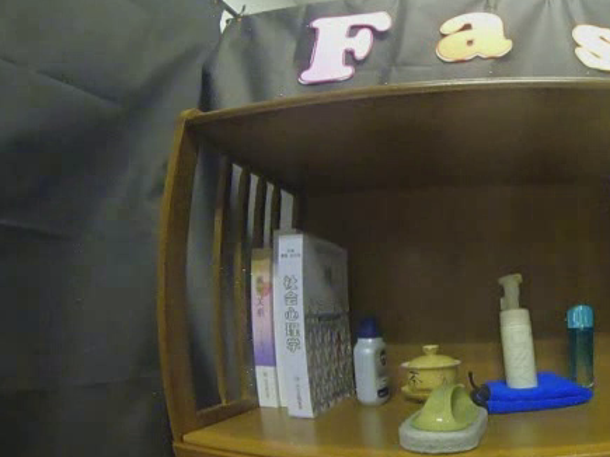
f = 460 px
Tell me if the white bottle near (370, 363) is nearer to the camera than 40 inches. Yes.
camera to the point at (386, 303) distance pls Around 27.4 inches.
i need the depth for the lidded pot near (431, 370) Around 21.1 inches.
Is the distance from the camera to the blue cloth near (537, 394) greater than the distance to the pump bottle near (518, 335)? No.
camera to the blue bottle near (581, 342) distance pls Around 19.4 inches.
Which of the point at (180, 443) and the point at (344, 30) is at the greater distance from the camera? The point at (344, 30).
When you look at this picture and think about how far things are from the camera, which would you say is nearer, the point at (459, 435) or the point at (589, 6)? The point at (459, 435).
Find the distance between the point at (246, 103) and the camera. Around 54.7 inches.
